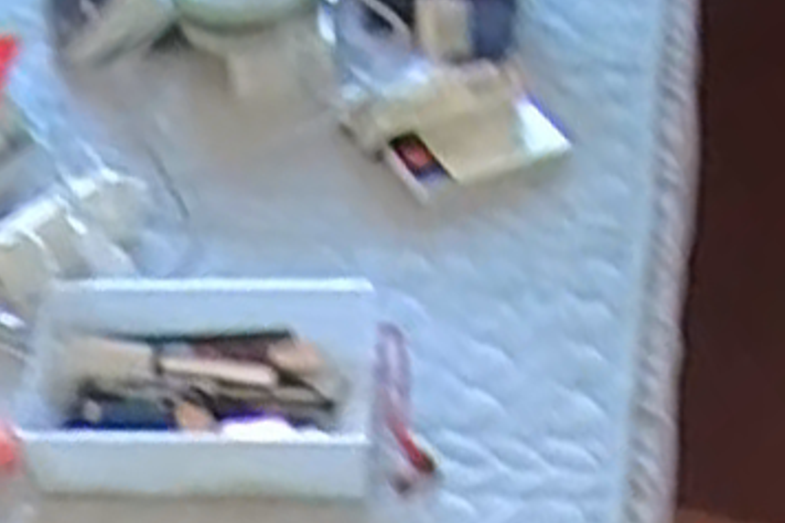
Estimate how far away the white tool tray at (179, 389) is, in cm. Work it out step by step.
Opposite edges: (23, 382), (390, 389)
Real size ≈ 24.3 cm
Size in pixels = √((390 - 23)² + (389 - 382)²) = 367 px
Focal length ≈ 1530 px
Distance from the camera = focal length · real size / size in pixels = 1530 · 24.3 / 367 = 101.3 cm
